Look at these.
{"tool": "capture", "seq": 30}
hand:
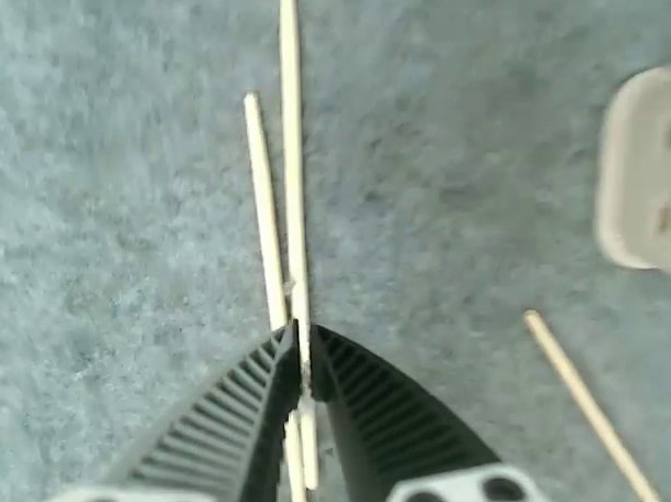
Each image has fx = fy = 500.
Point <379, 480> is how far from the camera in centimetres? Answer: 7.9 centimeters
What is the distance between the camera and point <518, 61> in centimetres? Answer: 17.6 centimeters
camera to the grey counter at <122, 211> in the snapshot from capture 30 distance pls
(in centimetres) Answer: 17.8 centimeters
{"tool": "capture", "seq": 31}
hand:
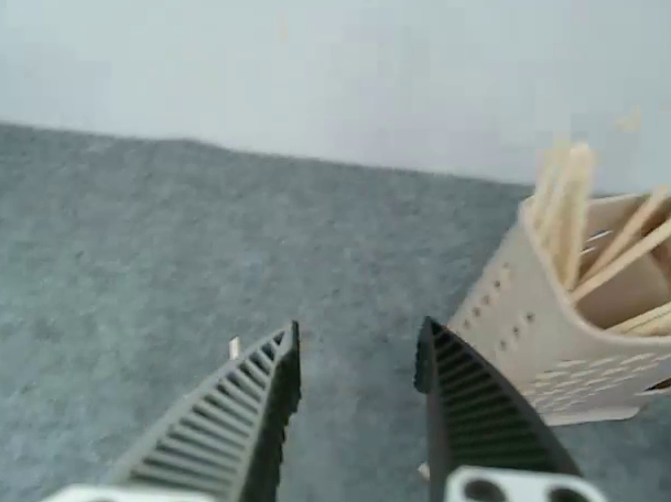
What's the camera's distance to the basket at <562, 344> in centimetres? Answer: 20.8 centimeters
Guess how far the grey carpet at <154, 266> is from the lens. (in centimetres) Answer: 35.9 centimeters
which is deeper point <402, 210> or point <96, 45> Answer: point <402, 210>
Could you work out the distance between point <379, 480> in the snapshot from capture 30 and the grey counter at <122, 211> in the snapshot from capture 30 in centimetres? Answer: 13.8 centimeters
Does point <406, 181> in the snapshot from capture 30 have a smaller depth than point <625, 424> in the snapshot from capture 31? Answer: yes
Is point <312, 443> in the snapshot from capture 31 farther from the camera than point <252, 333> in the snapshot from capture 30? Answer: yes
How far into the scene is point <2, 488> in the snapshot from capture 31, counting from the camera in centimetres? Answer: 27.0 centimeters
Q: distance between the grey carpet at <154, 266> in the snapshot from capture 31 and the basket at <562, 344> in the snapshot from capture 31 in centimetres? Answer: 27.2 centimeters
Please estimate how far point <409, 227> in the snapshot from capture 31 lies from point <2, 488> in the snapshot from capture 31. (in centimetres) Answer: 31.9 centimeters
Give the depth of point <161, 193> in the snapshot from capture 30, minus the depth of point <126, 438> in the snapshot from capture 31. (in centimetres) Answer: -11.5 centimeters
